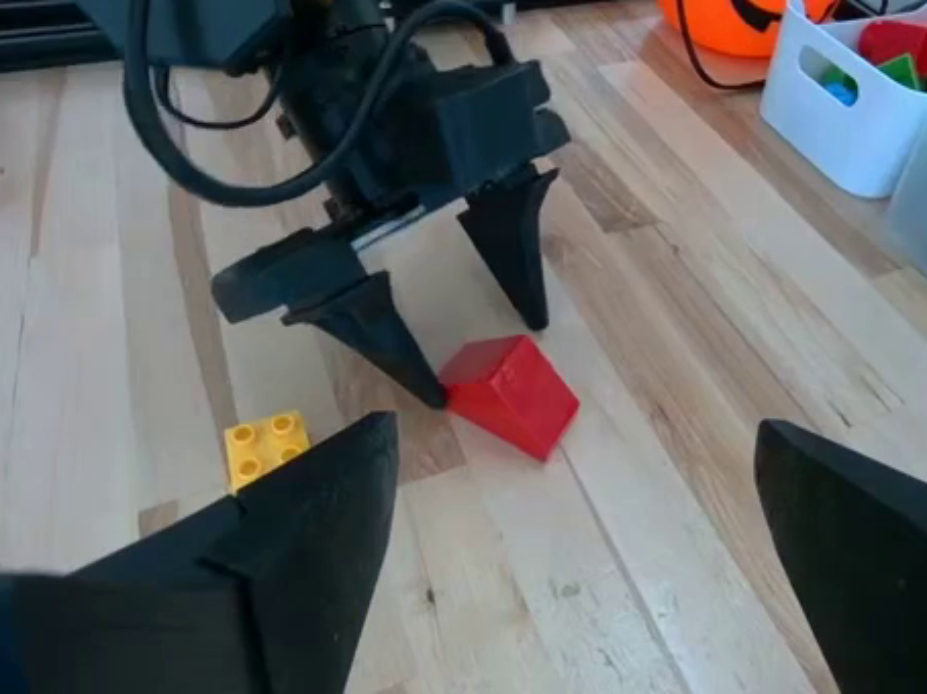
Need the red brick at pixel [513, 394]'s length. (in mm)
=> 62 mm
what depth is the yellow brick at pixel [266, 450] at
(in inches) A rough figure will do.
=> 11 in
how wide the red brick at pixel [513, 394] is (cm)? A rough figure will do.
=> 4 cm
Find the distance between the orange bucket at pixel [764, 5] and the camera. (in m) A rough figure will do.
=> 0.50 m
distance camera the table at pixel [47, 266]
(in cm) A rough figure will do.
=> 35 cm
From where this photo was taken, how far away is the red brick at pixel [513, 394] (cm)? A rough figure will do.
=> 28 cm
